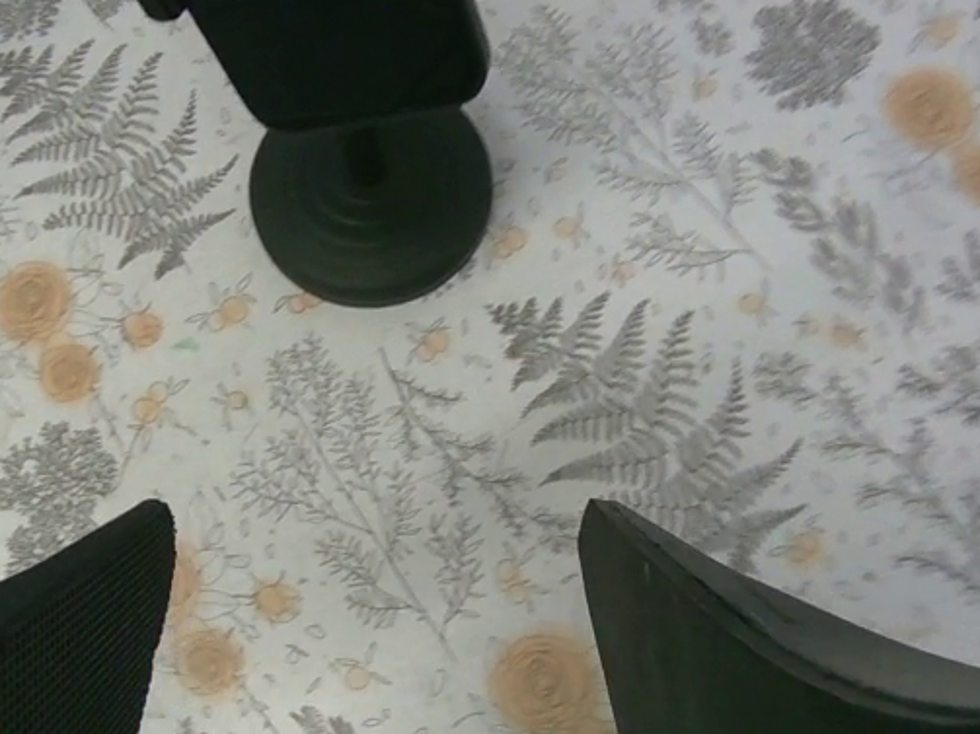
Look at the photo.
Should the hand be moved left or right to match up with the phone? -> Left.
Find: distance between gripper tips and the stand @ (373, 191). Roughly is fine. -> 25 centimetres.
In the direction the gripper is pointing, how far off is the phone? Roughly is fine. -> 12 centimetres.
